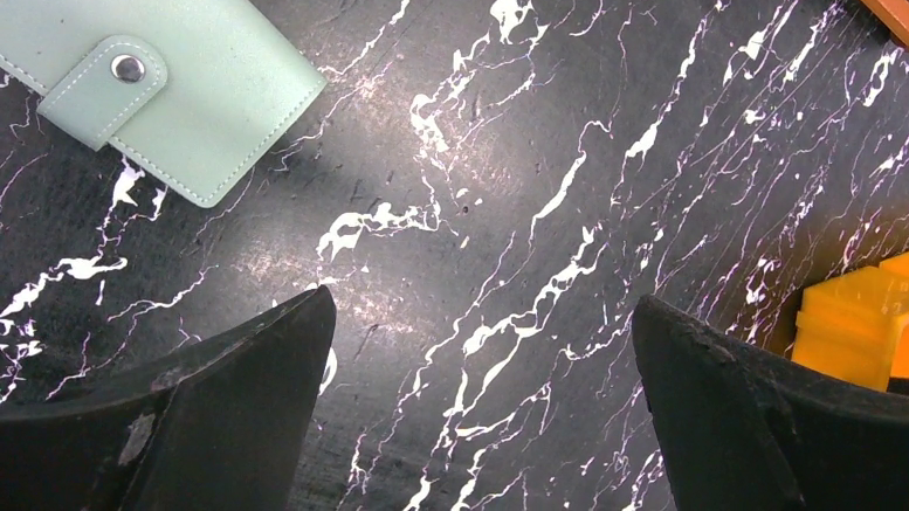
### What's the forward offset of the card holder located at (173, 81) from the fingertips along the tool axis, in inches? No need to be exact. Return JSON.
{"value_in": 3}

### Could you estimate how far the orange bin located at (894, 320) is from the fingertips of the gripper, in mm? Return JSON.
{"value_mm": 397}

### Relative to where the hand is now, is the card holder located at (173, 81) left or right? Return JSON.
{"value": "left"}

